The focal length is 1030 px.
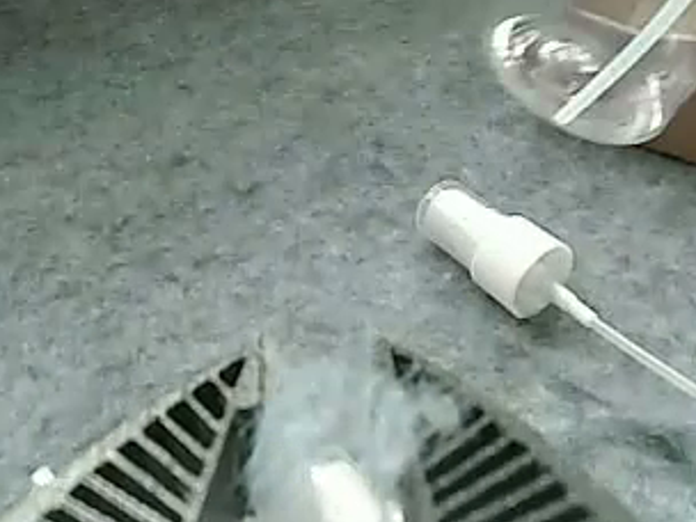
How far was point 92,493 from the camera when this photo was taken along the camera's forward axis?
0.351ft

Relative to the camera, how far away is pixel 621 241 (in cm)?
29.9

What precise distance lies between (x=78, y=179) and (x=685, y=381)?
18.8 cm

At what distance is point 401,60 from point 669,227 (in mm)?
118

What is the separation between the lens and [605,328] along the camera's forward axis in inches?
10.34

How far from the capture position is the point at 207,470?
0.373 feet

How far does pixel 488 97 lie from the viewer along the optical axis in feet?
1.156

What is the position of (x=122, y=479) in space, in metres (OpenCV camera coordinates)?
(-0.024, 0.023, 0.111)

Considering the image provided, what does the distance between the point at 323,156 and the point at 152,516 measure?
233 millimetres

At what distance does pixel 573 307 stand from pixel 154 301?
112mm

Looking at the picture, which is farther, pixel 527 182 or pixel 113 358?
pixel 527 182

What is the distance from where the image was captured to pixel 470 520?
0.341 feet

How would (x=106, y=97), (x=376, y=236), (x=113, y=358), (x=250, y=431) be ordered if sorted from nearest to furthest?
(x=250, y=431) < (x=113, y=358) < (x=376, y=236) < (x=106, y=97)

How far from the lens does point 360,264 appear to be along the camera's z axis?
294mm

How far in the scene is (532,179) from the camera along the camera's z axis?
12.58 inches

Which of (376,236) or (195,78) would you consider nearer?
(376,236)

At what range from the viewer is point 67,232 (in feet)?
1.000

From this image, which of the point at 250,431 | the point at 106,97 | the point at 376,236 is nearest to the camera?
the point at 250,431

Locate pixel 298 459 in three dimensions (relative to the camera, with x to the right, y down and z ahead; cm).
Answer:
(-0.6, 2.3, 12.2)

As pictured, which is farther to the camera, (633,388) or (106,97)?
(106,97)

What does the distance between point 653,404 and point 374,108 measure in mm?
143

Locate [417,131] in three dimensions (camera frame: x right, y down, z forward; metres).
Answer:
(0.023, -0.043, 0.339)

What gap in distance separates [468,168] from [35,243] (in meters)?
0.134
